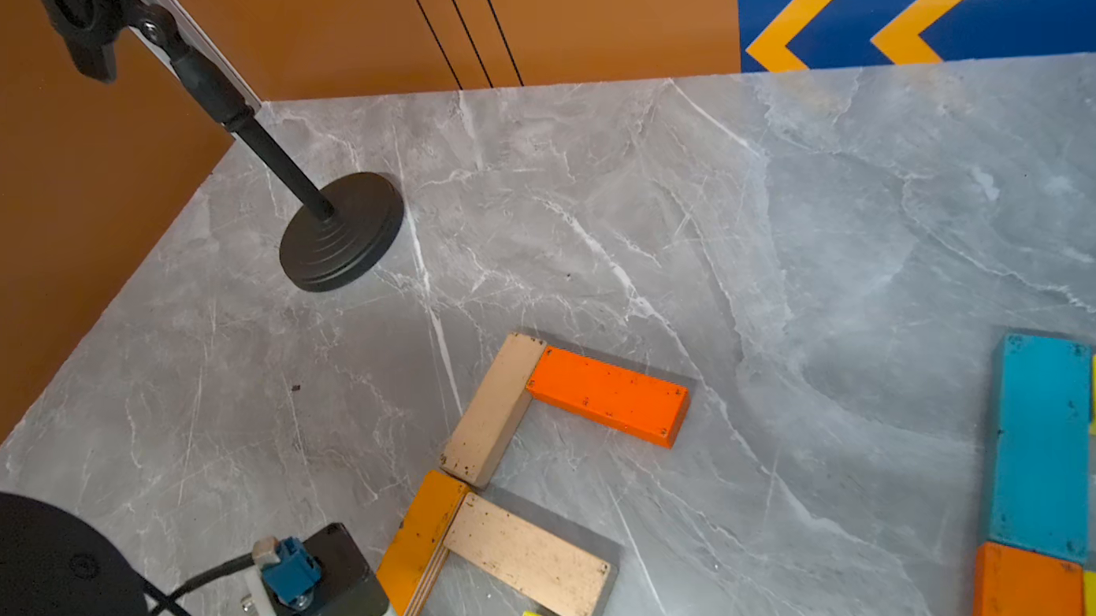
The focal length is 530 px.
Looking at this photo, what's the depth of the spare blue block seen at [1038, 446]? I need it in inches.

8.4

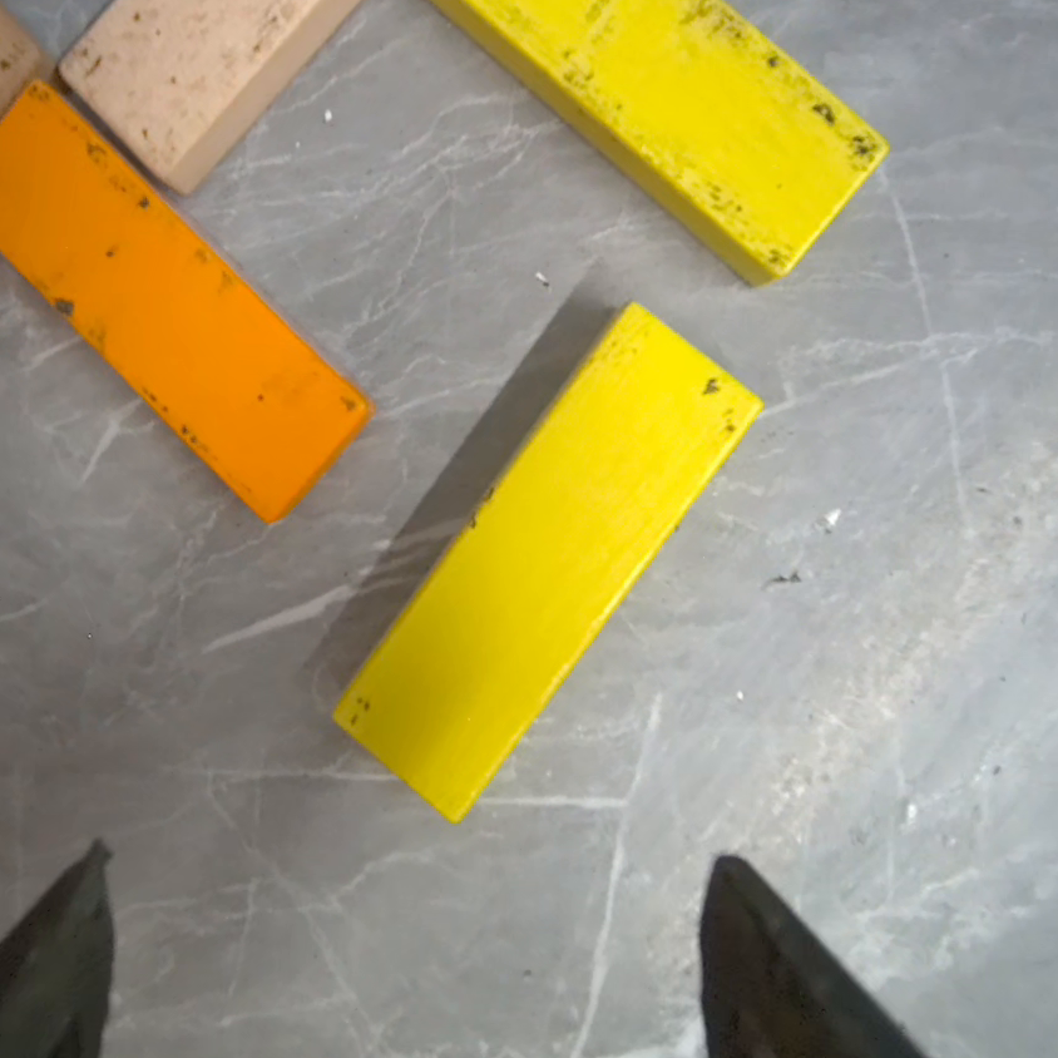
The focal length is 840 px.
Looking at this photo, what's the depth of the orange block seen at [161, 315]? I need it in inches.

6.2

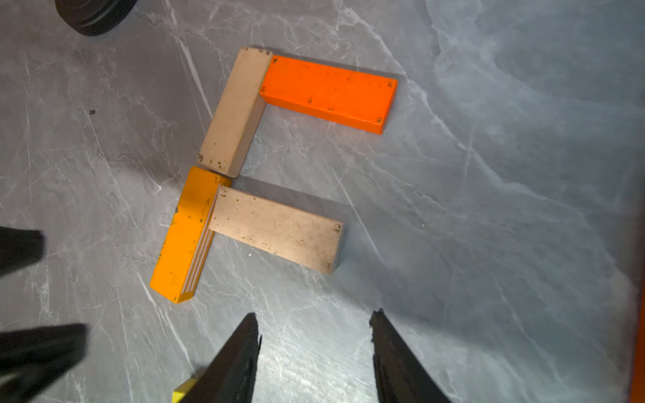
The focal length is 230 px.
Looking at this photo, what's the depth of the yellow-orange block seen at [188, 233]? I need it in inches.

6.2

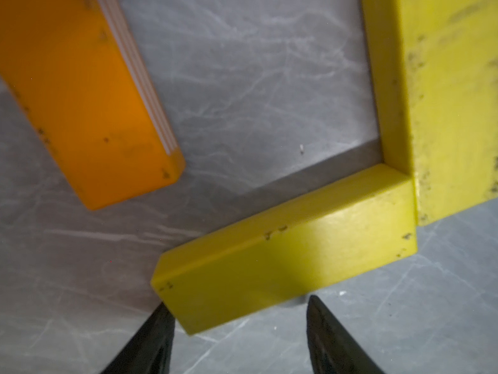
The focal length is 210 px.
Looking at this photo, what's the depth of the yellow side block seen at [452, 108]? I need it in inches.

2.3

